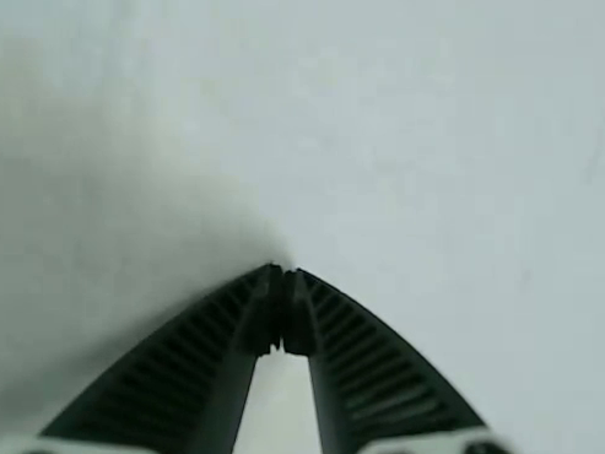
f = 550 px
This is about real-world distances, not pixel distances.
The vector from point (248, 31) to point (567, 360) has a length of 17.3 cm.
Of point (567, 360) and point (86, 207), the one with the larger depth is point (567, 360).
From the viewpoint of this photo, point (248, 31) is 11.9 cm away.
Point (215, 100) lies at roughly 12.1 cm from the camera.
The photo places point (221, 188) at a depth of 12.8 cm.
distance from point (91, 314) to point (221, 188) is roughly 4.0 cm
